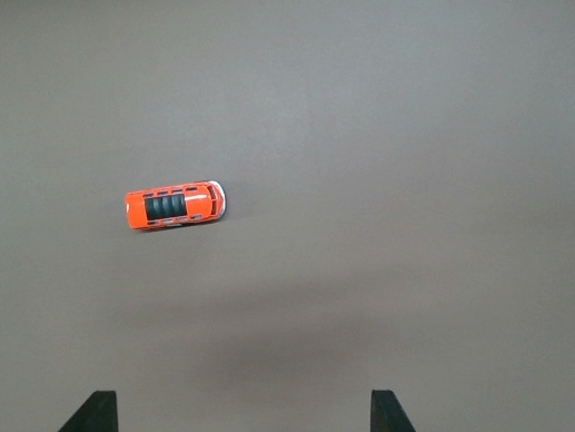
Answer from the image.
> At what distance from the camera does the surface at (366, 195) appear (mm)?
Roughly 587 millimeters from the viewpoint.
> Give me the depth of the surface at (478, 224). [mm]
Looks like 594 millimeters.
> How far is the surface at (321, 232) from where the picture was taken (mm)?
The depth is 589 millimeters.
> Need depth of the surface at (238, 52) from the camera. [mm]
Looks like 570 millimeters.
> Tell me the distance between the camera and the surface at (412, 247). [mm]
Close to 594 millimeters.
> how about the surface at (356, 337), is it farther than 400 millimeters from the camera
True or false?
True.
